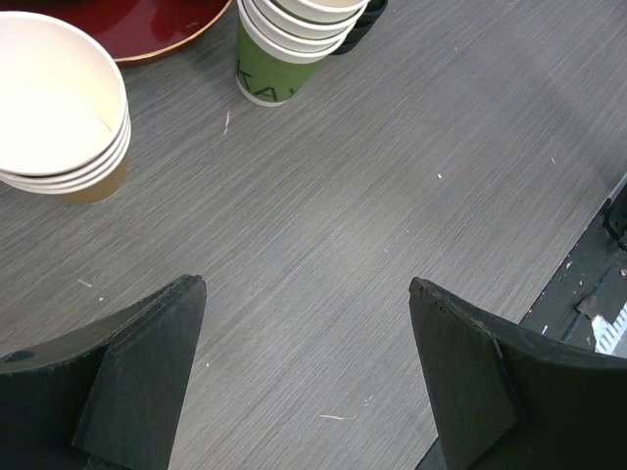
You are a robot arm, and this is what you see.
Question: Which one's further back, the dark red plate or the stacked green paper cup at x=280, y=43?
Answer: The dark red plate

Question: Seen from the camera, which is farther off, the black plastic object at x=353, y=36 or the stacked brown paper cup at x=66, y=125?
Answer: The black plastic object

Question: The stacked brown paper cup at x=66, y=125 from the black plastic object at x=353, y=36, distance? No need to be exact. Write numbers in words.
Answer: Two hundred seventy-eight millimetres

